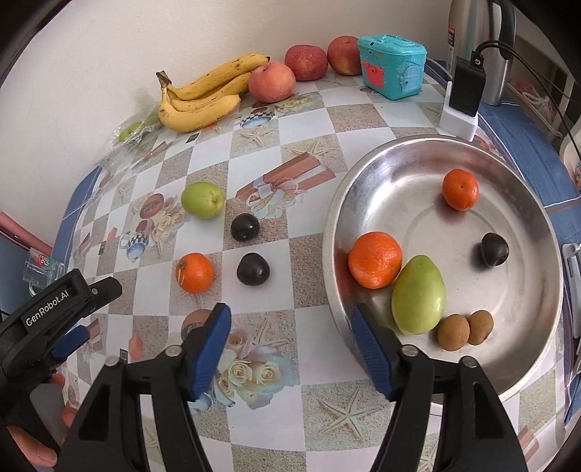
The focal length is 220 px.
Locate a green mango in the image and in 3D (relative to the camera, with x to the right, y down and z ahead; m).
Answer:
(417, 296), at (0.079, 0.029, 0.119)

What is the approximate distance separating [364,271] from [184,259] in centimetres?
14.7

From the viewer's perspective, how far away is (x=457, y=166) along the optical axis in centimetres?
16.2

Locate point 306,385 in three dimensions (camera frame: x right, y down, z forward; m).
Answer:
(0.013, 0.102, 0.145)

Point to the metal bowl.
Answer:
(537, 225)

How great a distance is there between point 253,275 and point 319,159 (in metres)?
0.14

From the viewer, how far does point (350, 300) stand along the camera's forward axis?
0.14 metres

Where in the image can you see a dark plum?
[494, 249]

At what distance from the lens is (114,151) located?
32.1cm

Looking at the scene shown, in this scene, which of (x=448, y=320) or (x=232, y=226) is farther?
(x=232, y=226)

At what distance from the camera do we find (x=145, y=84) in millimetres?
313

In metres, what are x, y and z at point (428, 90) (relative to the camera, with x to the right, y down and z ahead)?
(0.220, -0.251, 0.232)

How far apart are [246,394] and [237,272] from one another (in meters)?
0.10

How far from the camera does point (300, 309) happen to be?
0.555ft

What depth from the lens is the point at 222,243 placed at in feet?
0.69

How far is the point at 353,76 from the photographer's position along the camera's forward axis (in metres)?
0.28

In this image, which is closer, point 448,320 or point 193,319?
point 448,320

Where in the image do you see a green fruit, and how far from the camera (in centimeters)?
(201,199), 19.9 centimeters

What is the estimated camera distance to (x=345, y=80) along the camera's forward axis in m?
0.28

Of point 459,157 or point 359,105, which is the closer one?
point 459,157
